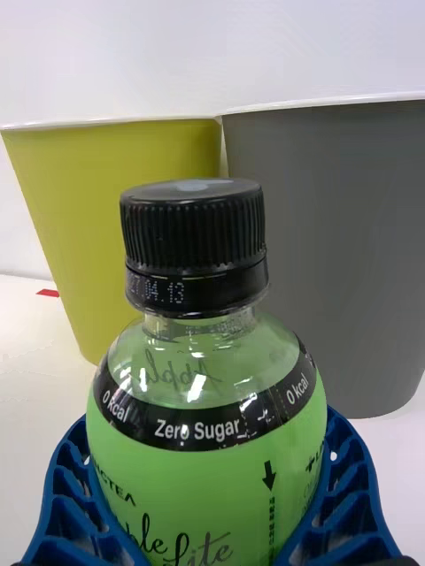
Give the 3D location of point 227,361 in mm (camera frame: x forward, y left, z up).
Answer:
(84, -4, -18)

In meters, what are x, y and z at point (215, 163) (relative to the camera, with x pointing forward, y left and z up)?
(0.293, -0.006, 0.103)

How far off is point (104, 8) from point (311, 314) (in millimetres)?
407

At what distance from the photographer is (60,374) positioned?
0.35m

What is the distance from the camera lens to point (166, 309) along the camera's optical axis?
82 mm

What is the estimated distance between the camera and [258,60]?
35.4 centimetres

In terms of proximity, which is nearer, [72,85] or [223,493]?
[223,493]

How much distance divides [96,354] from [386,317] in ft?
0.88

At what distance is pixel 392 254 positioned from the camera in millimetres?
208

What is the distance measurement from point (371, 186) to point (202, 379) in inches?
6.23

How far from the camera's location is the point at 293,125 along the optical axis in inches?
7.36

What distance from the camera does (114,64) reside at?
405 mm

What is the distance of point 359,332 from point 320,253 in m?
0.07

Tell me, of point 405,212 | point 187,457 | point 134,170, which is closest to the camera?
point 187,457

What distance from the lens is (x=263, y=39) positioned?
0.34 meters

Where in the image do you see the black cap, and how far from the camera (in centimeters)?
[194, 232], 7.5 centimeters

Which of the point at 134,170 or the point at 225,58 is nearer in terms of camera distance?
the point at 134,170

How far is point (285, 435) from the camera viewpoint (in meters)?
0.08
